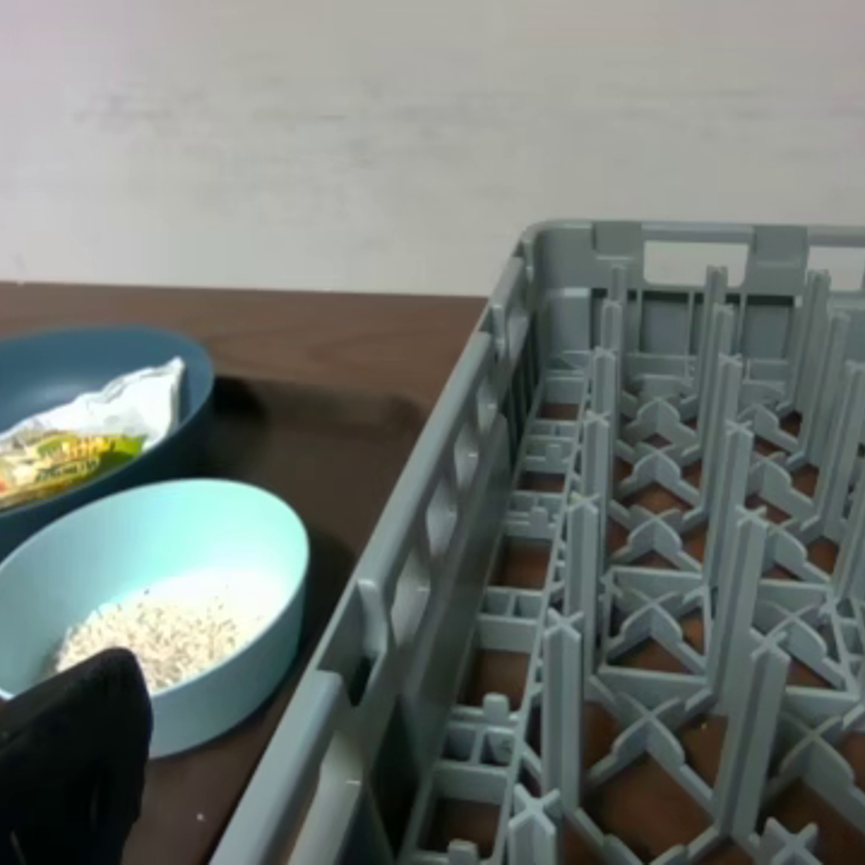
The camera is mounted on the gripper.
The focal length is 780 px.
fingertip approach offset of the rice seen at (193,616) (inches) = 7.4
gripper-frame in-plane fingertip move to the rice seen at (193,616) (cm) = left: 13.6, down: 13.2
